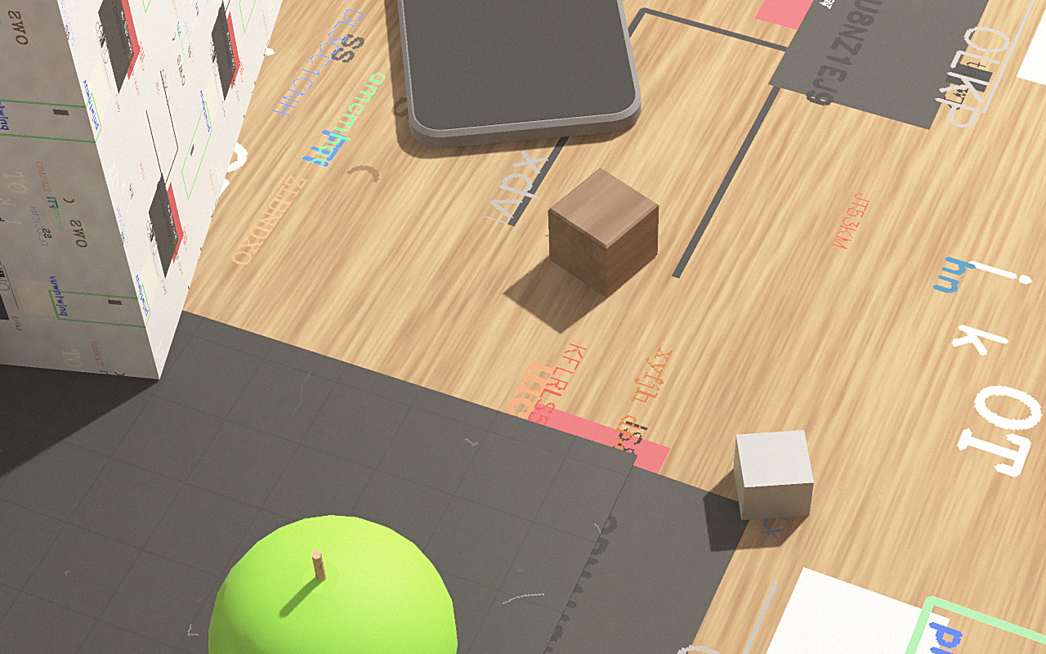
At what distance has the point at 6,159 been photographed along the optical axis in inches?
21.42

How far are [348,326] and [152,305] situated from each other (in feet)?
0.20

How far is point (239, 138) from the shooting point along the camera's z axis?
677 mm

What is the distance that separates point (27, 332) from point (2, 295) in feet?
0.05

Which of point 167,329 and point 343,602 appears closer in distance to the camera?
point 343,602

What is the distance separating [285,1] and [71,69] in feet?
0.70

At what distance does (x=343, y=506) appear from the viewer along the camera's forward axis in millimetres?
580

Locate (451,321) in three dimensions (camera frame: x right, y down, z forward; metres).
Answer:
(-0.022, -0.002, 0.623)

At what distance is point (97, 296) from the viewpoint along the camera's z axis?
584 mm

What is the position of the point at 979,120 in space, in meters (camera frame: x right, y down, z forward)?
(0.150, -0.068, 0.671)

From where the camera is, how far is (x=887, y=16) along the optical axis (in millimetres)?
705

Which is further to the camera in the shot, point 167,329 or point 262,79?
point 262,79

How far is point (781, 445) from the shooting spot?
57.0cm

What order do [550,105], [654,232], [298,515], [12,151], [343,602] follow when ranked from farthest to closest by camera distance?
[550,105] > [654,232] > [298,515] > [12,151] > [343,602]

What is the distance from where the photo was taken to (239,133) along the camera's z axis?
2.224 ft

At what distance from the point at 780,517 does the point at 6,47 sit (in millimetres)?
244

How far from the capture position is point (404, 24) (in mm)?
698
